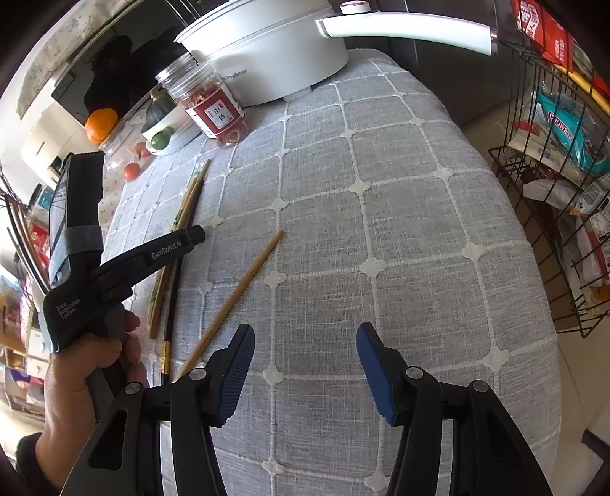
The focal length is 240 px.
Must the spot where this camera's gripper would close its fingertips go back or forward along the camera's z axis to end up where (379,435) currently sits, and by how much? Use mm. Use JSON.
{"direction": "back", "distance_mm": 23}

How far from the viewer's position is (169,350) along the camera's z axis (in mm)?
184

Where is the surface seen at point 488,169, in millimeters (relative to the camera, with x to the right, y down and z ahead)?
(154, -84, 141)

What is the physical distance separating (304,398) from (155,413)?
94 millimetres

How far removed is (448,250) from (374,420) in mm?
115

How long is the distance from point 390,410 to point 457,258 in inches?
4.24

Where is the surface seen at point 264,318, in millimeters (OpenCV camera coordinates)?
(-30, 36, 164)

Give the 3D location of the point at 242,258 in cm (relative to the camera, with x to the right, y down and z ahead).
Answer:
(-5.4, -0.8, 19.2)

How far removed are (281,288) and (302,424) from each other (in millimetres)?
95

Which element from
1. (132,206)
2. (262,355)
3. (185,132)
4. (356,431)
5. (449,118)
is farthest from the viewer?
(132,206)

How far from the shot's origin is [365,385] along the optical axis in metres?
0.123

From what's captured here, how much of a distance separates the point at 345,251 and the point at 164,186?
307mm

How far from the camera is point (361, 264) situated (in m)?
0.152

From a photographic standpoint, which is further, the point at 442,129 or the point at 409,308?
the point at 442,129

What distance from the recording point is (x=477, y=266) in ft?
0.396

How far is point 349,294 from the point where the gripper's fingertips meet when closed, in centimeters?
3.8

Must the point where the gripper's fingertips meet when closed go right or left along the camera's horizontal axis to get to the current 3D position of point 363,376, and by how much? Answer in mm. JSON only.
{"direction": "right", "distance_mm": 32}

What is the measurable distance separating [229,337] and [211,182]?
0.610 ft

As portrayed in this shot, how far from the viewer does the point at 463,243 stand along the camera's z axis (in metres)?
0.129

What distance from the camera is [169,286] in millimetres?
216

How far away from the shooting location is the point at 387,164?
0.173 meters

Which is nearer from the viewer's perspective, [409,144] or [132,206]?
[409,144]

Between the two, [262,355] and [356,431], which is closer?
[356,431]

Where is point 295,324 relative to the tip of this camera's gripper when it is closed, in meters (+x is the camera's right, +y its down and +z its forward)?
(-0.009, 0.001, 0.025)

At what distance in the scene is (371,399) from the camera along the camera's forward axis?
0.118 meters

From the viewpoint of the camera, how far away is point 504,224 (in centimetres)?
12.0

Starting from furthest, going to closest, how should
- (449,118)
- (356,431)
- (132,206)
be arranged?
(132,206) > (449,118) > (356,431)
